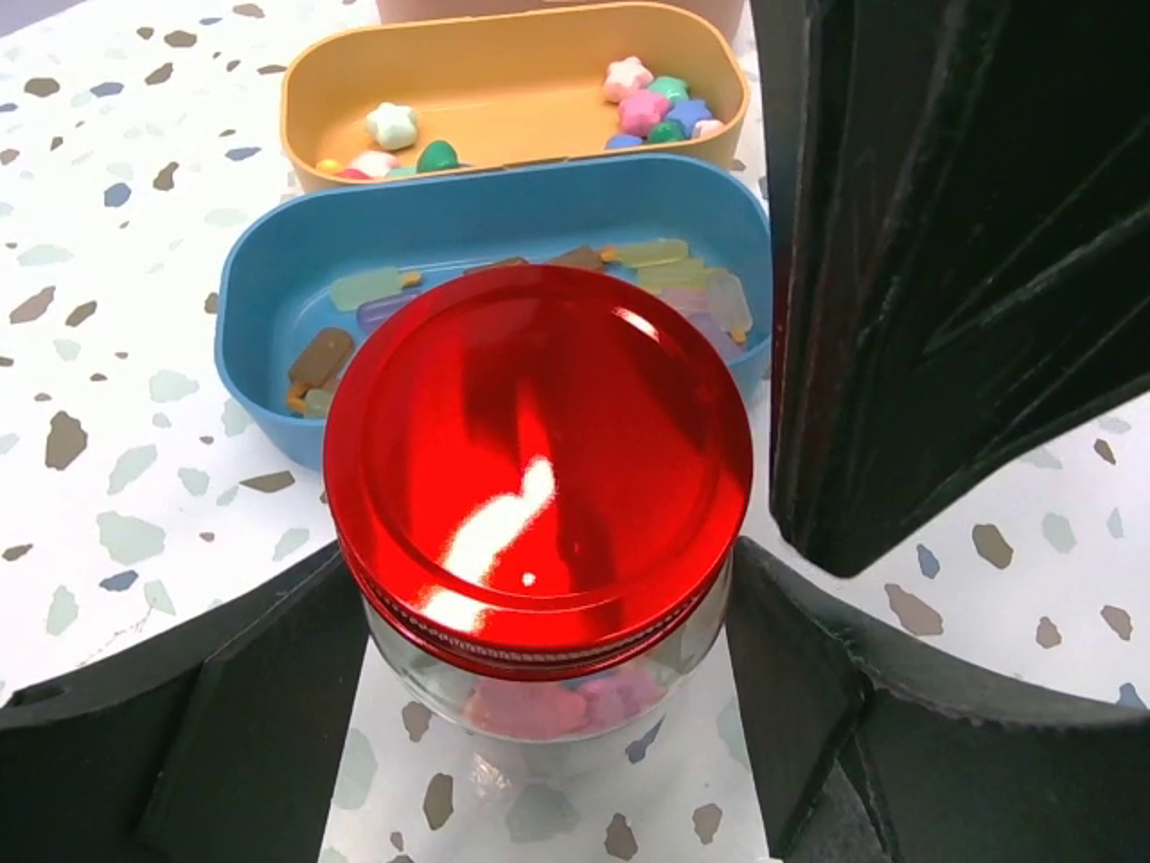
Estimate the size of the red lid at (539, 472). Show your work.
Real size ≈ 5.9 cm
Edges: (326, 472), (751, 472)
Size in the image = 751 − 326 = 425 px
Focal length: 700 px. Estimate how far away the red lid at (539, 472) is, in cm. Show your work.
Distance = focal length × real size ÷ size in the image = 700 × 5.9 ÷ 425 = 9.7 cm
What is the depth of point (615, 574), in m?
0.091
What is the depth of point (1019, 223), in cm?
7.0
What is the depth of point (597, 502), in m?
0.096
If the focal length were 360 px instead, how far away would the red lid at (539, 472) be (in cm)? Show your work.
Distance = focal length × real size ÷ size in the image = 360 × 5.9 ÷ 425 = 5.0 cm
